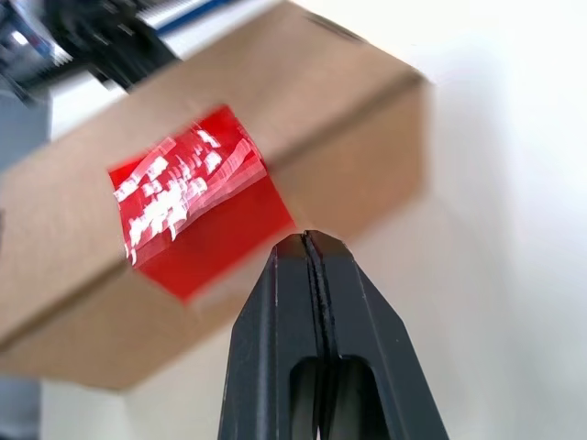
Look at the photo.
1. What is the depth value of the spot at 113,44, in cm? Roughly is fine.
17 centimetres
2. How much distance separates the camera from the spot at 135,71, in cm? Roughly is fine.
17 centimetres
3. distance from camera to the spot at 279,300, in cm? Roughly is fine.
6 centimetres
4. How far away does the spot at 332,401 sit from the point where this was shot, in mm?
60 millimetres
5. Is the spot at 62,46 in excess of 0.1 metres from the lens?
yes
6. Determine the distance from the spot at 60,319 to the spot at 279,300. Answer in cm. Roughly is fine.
8 centimetres
